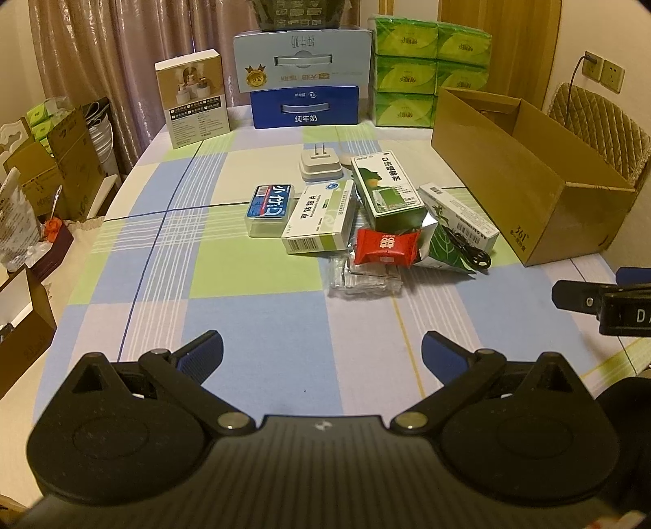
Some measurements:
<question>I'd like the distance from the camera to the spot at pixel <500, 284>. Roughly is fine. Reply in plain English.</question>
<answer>Depth: 12 inches.</answer>
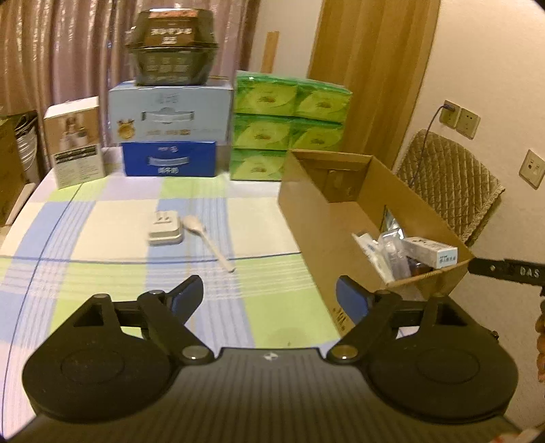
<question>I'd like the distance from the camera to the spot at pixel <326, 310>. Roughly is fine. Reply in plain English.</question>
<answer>Depth: 14 inches.</answer>
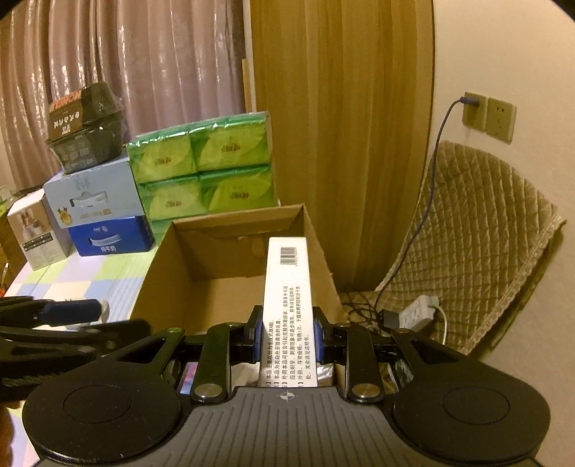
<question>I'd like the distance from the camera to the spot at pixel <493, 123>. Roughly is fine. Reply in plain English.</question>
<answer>Depth: 16 inches.</answer>
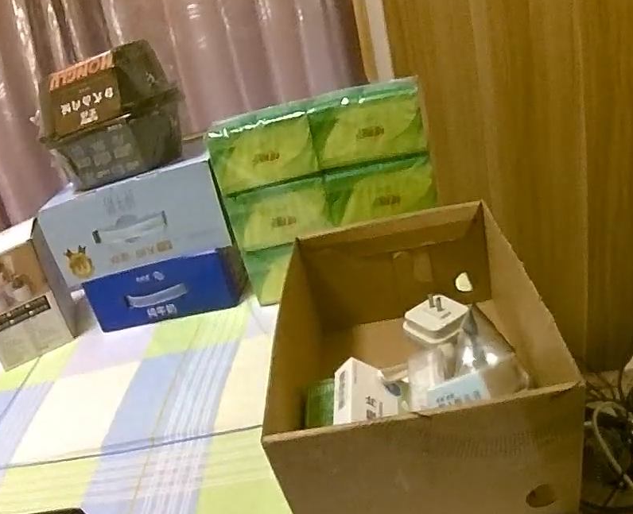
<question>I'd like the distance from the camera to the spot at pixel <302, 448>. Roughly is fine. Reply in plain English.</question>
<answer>Depth: 14 inches.</answer>
